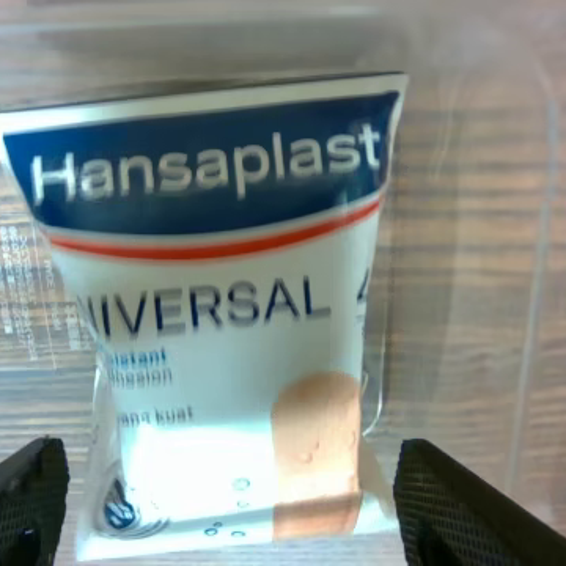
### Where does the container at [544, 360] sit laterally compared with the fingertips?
Right 9.6 cm.

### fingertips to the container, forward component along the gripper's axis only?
5.7 cm.

